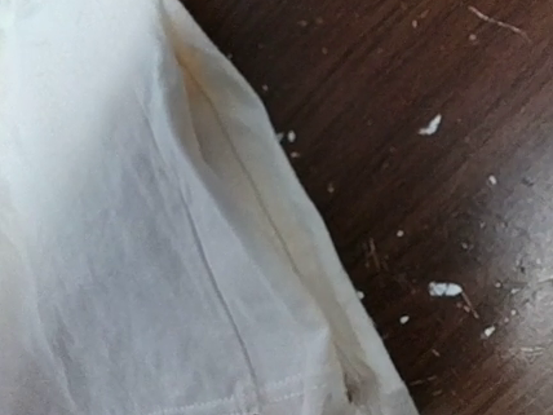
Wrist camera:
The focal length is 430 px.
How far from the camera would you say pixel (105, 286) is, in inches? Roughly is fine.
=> Close to 5 inches.
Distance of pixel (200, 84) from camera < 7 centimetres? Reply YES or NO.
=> NO
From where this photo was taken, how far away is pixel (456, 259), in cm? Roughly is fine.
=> Estimated at 10 centimetres.
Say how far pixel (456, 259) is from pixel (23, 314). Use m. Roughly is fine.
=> Around 0.15 metres.
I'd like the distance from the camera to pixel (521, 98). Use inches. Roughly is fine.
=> About 4 inches from the camera.
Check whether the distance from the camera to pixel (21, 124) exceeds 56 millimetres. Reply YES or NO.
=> YES
